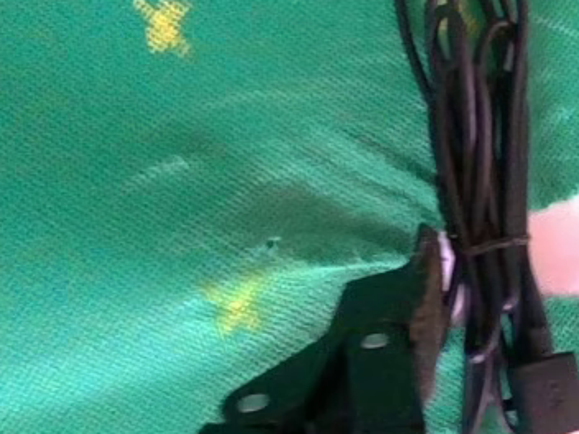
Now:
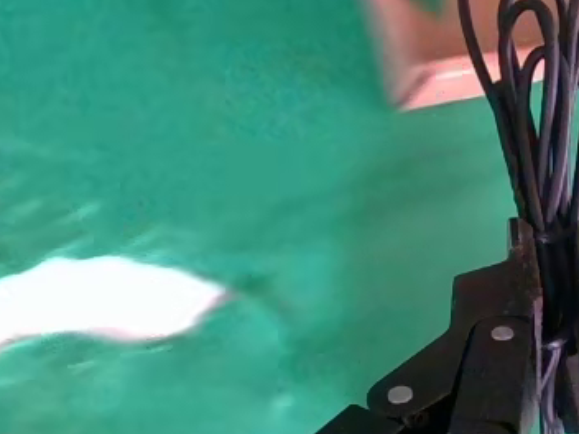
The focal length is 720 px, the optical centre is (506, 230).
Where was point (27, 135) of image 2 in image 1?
[570, 14]
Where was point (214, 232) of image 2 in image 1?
out of view
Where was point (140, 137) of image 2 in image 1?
out of view
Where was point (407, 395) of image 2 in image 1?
on the gripper
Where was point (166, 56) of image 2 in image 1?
out of view
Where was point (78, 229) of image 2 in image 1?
out of view
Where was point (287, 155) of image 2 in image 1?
out of view
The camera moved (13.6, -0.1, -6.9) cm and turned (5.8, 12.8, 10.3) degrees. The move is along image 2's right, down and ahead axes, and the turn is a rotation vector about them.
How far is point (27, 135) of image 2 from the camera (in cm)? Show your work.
In image 1: (570, 14)
Lens distortion: too large to triangulate
Depth by eye ≈ 25.0 cm
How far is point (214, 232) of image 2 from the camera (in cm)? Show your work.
In image 1: out of view, so can't triangulate
Depth by eye ≈ 26.6 cm
